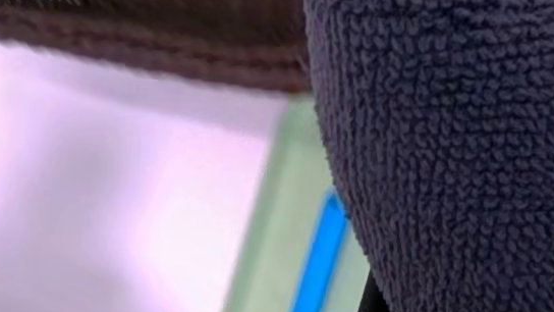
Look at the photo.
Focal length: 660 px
Input: From where the camera stands, is the spot at x=66, y=254 or the spot at x=198, y=237 closer?
A: the spot at x=66, y=254
B: the spot at x=198, y=237
Output: B
Input: At what distance from the camera does the spot at x=110, y=70 appear?
A: 46.7 centimetres
B: 31.6 centimetres
Output: A
Input: Give me the range from the camera to the spot at x=147, y=166.
A: 42.9 centimetres
B: 84.4 centimetres
Output: A
Input: What distance is the spot at x=351, y=134 from the camera at?
A: 18.5 centimetres
B: 6.3 centimetres
C: 10.8 centimetres
D: 31.9 centimetres
Output: B
Input: is the spot at x=196, y=105 closer than 20 centimetres to the camera
A: Yes
B: No
Output: B
Input: How far do you reckon the spot at x=66, y=254 is from the spot at x=147, y=166?
A: 12.3 centimetres
B: 8.2 centimetres
Output: B
Input: What's the z-distance of the spot at x=82, y=80 from the camera?
A: 94.9 centimetres
B: 187.5 centimetres
C: 370.5 centimetres
D: 48.0 centimetres
Output: D
